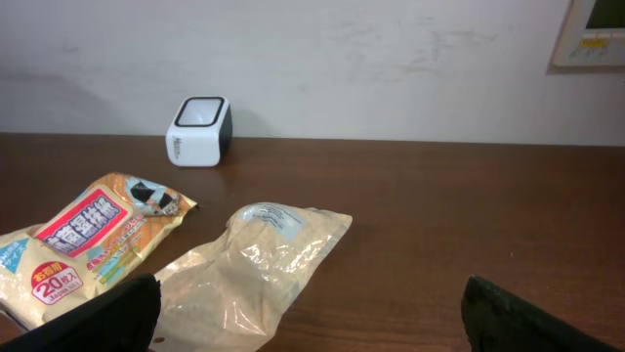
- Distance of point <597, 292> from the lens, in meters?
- about 0.297 meters
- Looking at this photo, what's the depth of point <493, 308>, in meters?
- about 0.079 meters
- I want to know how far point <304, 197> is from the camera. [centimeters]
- about 45.3 centimeters
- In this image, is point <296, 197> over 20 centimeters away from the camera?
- yep
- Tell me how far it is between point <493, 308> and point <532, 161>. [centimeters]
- about 55.6 centimeters
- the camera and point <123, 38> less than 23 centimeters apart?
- nope
